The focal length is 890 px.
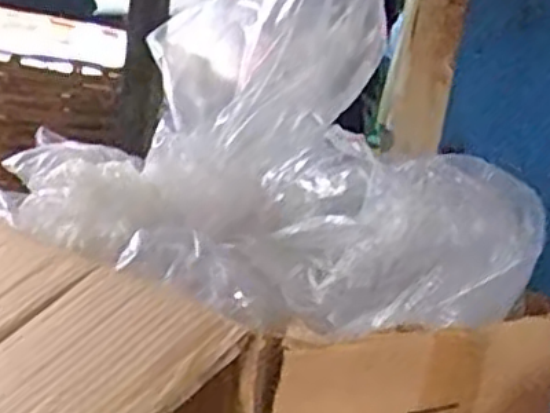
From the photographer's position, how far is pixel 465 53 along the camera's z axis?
2.585ft

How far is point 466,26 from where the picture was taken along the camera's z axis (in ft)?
2.553

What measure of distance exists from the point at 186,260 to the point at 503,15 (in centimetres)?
31.6

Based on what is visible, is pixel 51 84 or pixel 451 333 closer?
pixel 451 333

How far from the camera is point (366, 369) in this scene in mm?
518

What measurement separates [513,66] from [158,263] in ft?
1.061

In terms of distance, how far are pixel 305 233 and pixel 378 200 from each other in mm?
89

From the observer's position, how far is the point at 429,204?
61.6 cm

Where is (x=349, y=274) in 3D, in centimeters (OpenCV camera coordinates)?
(5.2, 4.8, 62.6)

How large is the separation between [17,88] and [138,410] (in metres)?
0.608

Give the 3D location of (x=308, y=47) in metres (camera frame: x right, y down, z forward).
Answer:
(0.028, -0.139, 0.801)

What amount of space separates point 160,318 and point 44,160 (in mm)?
270

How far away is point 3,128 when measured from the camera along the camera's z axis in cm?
97.2

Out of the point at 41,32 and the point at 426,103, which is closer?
the point at 426,103

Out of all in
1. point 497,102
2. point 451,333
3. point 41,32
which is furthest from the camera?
point 41,32

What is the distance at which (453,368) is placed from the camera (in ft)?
1.877

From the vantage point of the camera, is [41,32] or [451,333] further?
[41,32]

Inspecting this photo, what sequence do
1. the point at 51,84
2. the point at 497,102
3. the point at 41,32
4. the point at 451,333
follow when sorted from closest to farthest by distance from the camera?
the point at 451,333 < the point at 497,102 < the point at 51,84 < the point at 41,32

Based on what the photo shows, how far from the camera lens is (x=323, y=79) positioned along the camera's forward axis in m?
0.791

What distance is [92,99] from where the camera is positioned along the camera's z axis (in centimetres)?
99.2

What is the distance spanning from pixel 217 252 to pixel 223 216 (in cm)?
6.6

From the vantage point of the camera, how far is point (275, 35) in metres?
0.798

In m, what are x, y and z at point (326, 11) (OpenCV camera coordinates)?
(0.044, -0.170, 0.801)
